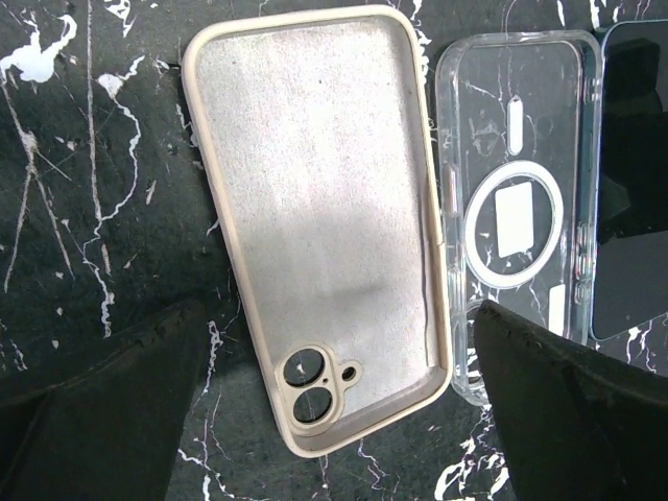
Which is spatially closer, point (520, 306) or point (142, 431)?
point (142, 431)

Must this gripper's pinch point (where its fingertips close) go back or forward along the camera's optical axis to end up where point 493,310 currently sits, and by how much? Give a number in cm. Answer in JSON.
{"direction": "back", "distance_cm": 1.9}

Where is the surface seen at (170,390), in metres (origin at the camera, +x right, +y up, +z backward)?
(-0.043, -0.037, -0.120)

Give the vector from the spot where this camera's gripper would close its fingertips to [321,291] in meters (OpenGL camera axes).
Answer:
(-0.006, 0.004, -0.015)

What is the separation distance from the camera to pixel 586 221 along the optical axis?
204 mm

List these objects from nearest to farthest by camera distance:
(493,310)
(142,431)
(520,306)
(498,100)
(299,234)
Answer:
(142,431) → (493,310) → (299,234) → (498,100) → (520,306)

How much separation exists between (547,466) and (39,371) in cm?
10.5

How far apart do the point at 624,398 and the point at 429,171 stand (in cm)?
11.0

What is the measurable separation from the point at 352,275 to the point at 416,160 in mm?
49

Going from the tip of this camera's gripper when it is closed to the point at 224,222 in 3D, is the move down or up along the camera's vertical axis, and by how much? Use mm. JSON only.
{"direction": "up", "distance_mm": 28}

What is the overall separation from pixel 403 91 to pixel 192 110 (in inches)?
2.86

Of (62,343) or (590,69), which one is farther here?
(590,69)

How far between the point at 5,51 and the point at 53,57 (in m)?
0.010

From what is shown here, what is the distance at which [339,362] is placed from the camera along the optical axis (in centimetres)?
17.5

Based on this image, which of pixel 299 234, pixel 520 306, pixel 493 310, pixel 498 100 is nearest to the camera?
pixel 493 310

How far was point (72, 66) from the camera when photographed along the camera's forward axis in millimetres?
122

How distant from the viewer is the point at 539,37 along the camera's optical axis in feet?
0.571

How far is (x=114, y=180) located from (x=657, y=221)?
9.50 inches

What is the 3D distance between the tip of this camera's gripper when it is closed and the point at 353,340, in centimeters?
3.1

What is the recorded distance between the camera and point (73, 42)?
0.398 ft

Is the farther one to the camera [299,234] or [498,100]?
[498,100]

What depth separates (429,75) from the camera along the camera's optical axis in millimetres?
163

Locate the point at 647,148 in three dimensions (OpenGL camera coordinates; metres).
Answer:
(0.147, 0.048, -0.206)

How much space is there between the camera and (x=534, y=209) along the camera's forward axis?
0.196 metres

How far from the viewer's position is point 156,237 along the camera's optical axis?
141mm

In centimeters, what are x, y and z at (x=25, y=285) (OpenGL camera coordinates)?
(-8.9, -1.0, -13.1)

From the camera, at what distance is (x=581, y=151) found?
0.198 metres
